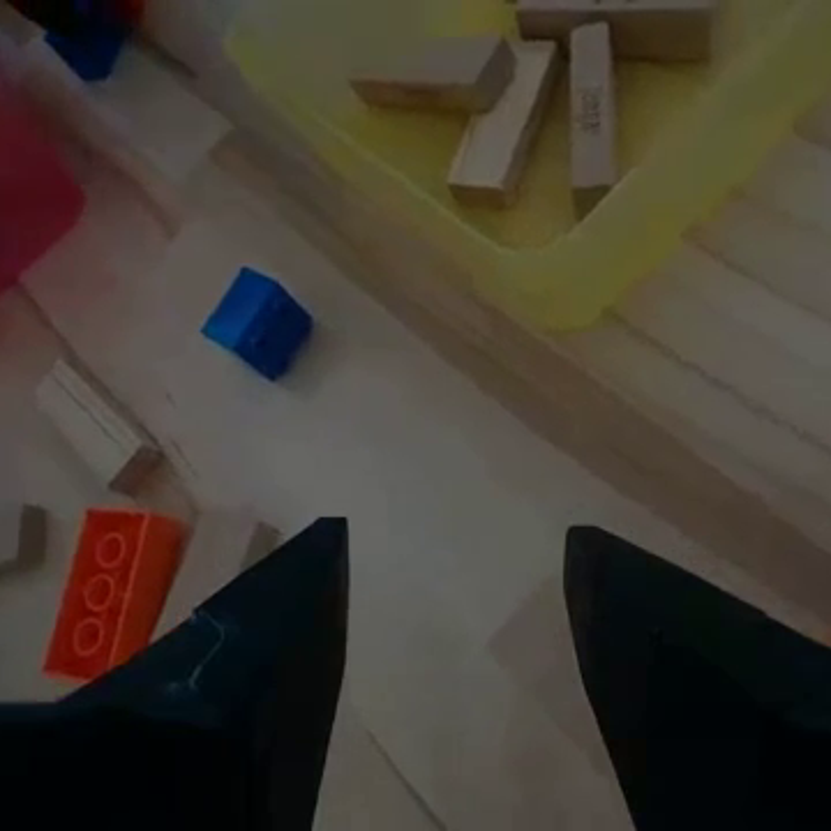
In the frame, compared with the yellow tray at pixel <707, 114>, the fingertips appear lower.
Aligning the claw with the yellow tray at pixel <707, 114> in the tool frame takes 8.1 cm right and 6.2 cm up.
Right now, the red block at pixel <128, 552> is 20.7 cm from the gripper tips.
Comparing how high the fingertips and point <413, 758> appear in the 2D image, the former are higher.
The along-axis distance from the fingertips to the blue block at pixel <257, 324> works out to 18.6 cm.
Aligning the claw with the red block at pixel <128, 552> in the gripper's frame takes 11.1 cm left and 9.1 cm down.
